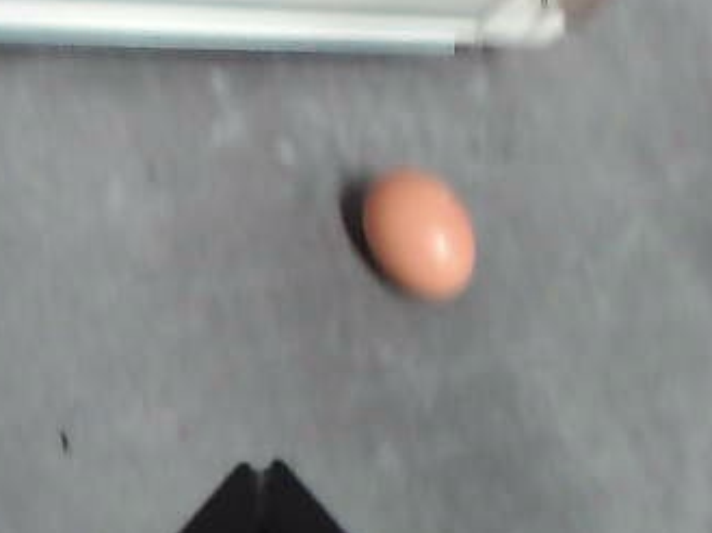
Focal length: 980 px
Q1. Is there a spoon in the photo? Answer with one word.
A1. No

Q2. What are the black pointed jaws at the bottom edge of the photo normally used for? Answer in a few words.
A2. Gripping and picking up objects

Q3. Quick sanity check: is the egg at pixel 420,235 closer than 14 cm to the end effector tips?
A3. no

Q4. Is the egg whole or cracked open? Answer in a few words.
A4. Whole

